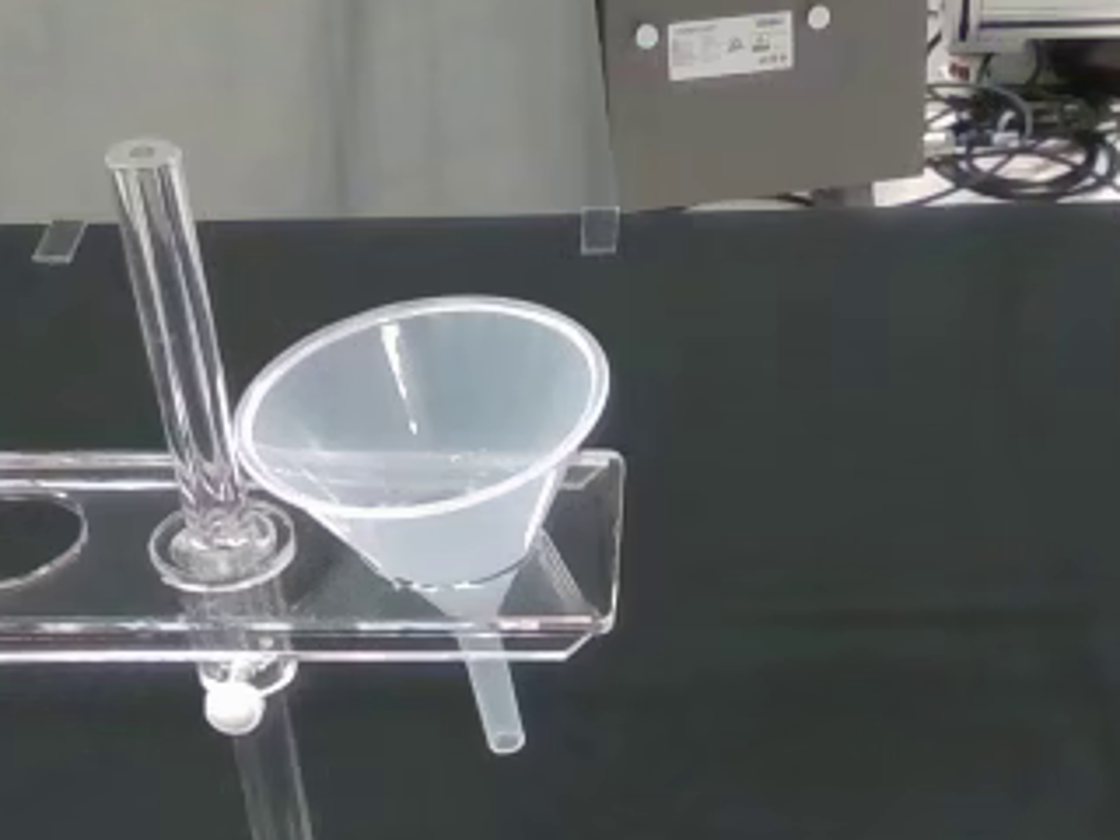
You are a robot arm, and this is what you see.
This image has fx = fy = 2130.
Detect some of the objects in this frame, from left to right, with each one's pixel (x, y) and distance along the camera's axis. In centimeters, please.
- clear glass tube: [159, 229], 47.1 cm
- white plastic funnel: [435, 439], 53.6 cm

